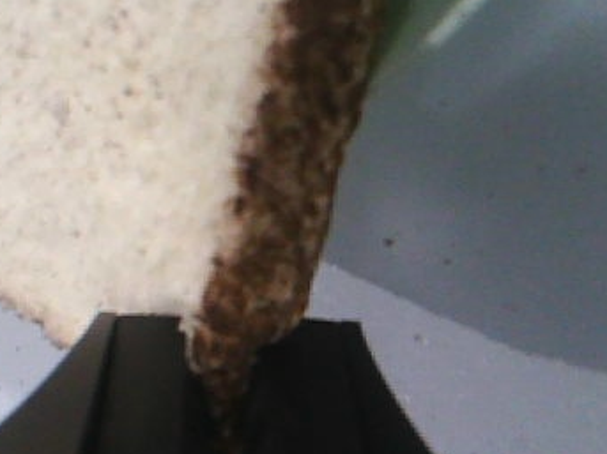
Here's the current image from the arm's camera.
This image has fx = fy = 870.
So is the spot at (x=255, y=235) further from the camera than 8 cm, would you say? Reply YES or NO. YES.
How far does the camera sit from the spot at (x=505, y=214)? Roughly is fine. 13 cm.
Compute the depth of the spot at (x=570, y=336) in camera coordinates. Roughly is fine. 13 cm.
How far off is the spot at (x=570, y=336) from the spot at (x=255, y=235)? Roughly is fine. 6 cm.
